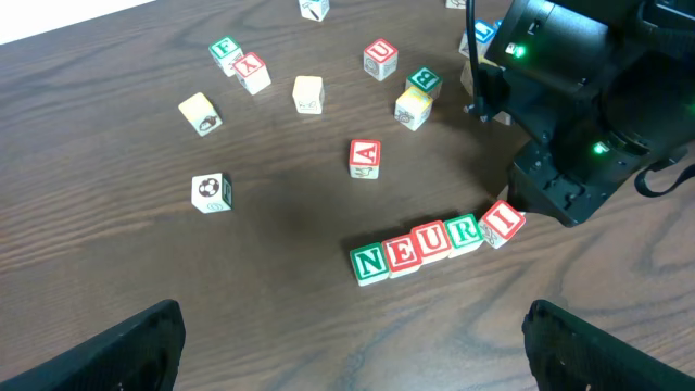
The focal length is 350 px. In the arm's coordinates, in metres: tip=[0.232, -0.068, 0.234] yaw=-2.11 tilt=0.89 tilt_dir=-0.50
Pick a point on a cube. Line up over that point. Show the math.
Cube: at (365, 148)
Going straight down, the gripper lands at: (357, 346)
Gap right in the image ~ 0.007 m
Gap up in the image ~ 0.185 m
Image right, in the arm's axes = (cos(yaw), sin(yaw)) = (cos(-2.11), sin(-2.11)) = (-0.513, -0.858)
Image up, in the arm's axes = (-sin(yaw), cos(yaw)) = (0.858, -0.513)
Move = gap right * image right + gap up * image up = 0.007 * (-0.513, -0.858) + 0.185 * (0.858, -0.513) = (0.155, -0.101) m
Target = tip + move = (0.232, -0.068) + (0.155, -0.101) = (0.387, -0.169) m
Length of the move = sqrt(0.155**2 + (-0.101)**2) = 0.185 m
Lined up before the move (within 0.02 m)? 0.185 >= 0.02, so no
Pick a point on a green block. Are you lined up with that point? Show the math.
Green block: at (367, 256)
Going straight down, the gripper lands at: (357, 346)
Gap right in the image ~ 0.008 m
Gap up in the image ~ 0.074 m
Image right, in the arm's axes = (cos(yaw), sin(yaw)) = (cos(-2.11), sin(-2.11)) = (-0.513, -0.858)
Image up, in the arm's axes = (-sin(yaw), cos(yaw)) = (0.858, -0.513)
Move = gap right * image right + gap up * image up = 0.008 * (-0.513, -0.858) + 0.074 * (0.858, -0.513) = (0.059, -0.045) m
Target = tip + move = (0.232, -0.068) + (0.059, -0.045) = (0.291, -0.113) m
Length of the move = sqrt(0.059**2 + (-0.045)**2) = 0.074 m
Lined up (within 0.02 m)? 0.074 >= 0.02, so no
